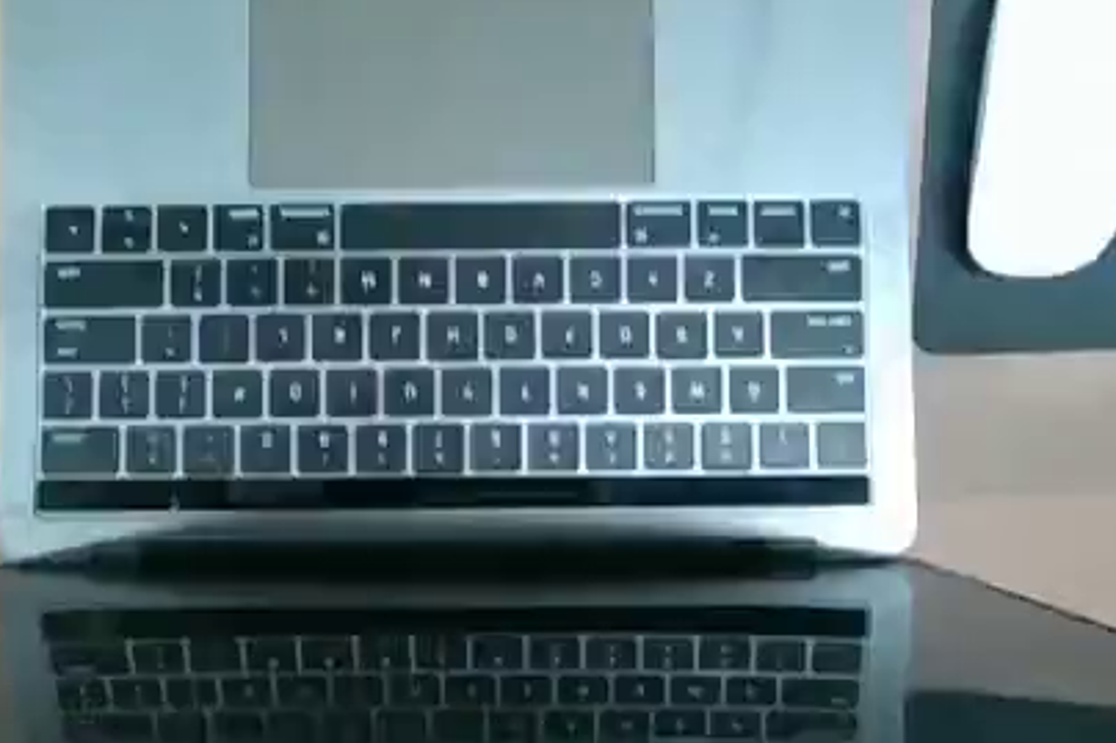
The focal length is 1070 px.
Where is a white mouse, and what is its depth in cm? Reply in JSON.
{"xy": [1073, 59], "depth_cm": 36.5}
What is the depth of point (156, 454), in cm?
35.5
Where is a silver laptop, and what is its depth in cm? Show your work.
Location: (465, 238)
Opposite edges: (5, 245), (908, 239)
Span in the image = sqrt((908 - 5)**2 + (245 - 239)**2) = 903 px
Physical span ~ 30.2 cm
Depth = focal length * physical span / span in the image = 1070 * 30.2 / 903 = 35.8 cm
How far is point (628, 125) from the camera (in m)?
0.355
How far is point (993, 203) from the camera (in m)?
0.384
